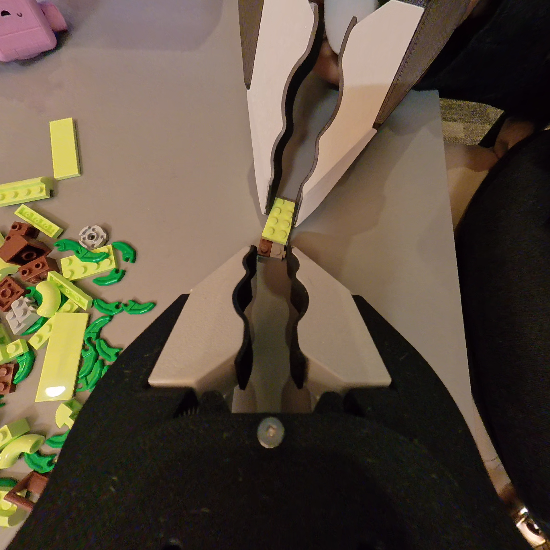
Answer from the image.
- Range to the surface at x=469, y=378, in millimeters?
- It's roughly 139 mm from the lens.
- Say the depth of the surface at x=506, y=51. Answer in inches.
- About 6.3 in.
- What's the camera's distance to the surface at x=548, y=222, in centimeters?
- The surface at x=548, y=222 sits about 13.1 cm away.
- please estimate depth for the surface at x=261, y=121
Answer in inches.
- That's 4.7 in.
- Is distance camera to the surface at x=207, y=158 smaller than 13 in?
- Yes.
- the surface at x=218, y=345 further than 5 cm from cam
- Yes.
